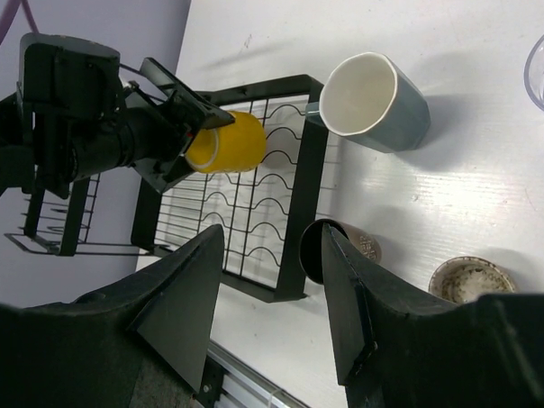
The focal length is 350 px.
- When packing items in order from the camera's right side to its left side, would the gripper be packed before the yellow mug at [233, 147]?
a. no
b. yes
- b
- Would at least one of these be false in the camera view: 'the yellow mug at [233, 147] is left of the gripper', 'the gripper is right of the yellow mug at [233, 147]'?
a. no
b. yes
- a
